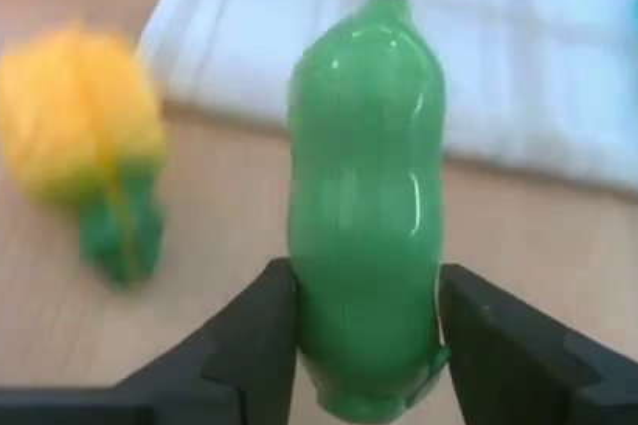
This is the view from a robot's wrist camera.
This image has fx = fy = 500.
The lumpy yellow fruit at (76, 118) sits 14 cm from the camera.
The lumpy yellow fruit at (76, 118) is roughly 5 cm across.
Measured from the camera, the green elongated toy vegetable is 9 cm away.
